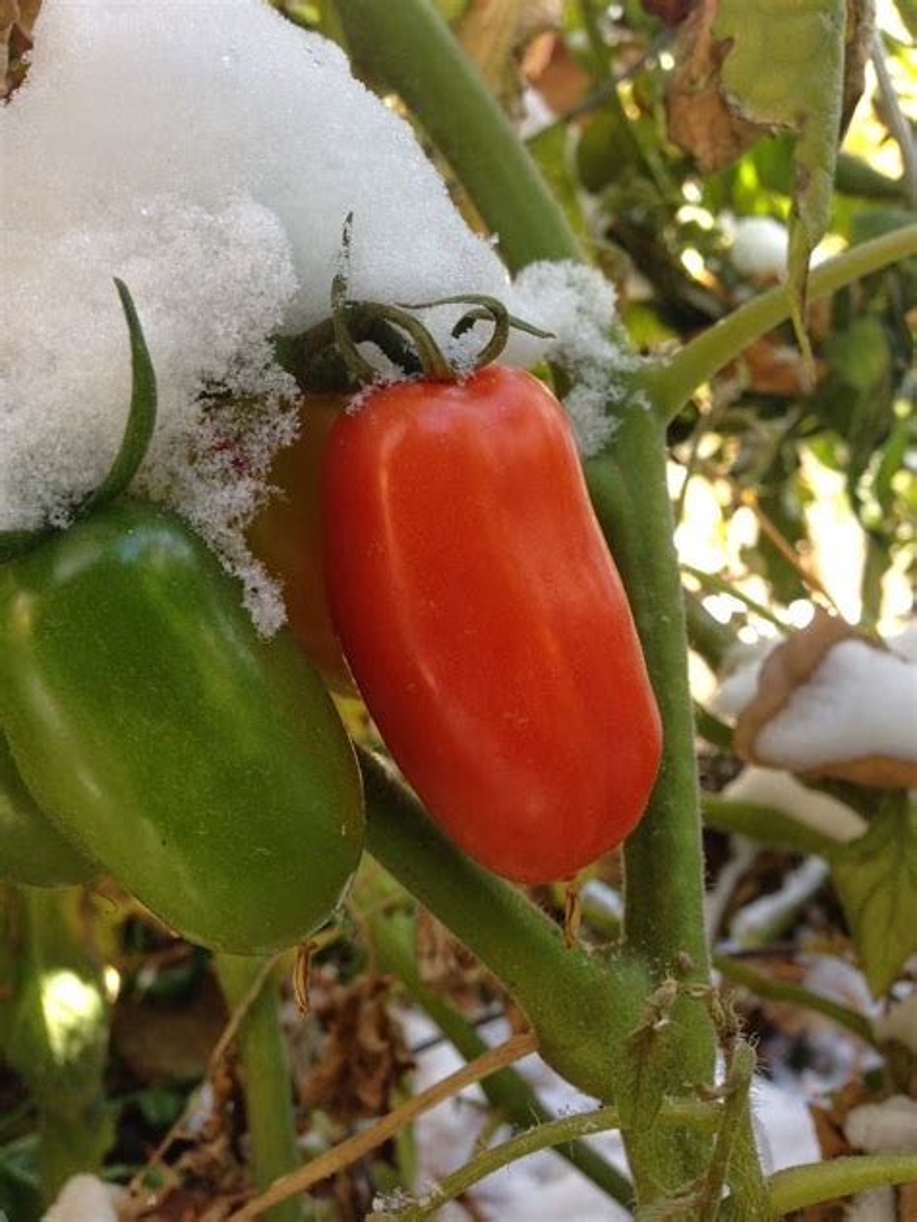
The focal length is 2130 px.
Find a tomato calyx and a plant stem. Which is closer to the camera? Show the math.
Tomato calyx: pixel (391, 337), depth ≈ 27.4 cm
Plant stem: pixel (674, 784), depth ≈ 30.4 cm
Compare the depths: 27.4 < 30.4
Closer: tomato calyx
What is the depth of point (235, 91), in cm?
28.8
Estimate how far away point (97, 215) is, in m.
0.277
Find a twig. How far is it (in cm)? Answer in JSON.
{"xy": [387, 1128], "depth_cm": 30.0}
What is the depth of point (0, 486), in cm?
26.0
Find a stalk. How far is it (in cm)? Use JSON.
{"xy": [473, 1045], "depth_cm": 40.1}
